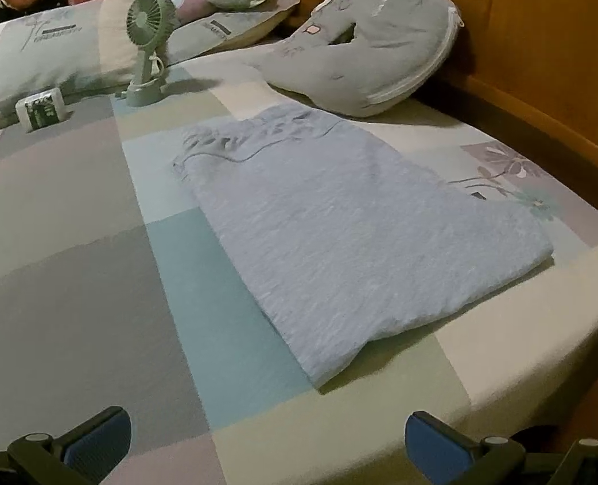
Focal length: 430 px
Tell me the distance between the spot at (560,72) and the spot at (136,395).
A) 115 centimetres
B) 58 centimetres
B) 58 centimetres
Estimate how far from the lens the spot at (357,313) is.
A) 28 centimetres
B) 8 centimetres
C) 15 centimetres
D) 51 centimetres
A) 28 centimetres
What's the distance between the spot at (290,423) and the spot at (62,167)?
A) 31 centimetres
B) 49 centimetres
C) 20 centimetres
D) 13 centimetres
B) 49 centimetres
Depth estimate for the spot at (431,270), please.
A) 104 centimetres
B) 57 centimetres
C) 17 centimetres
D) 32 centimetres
D) 32 centimetres
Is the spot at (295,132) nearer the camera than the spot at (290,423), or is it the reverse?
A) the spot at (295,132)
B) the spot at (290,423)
B) the spot at (290,423)
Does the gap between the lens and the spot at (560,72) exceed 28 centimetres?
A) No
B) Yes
B) Yes
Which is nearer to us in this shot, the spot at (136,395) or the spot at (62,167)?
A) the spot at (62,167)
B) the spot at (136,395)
B) the spot at (136,395)
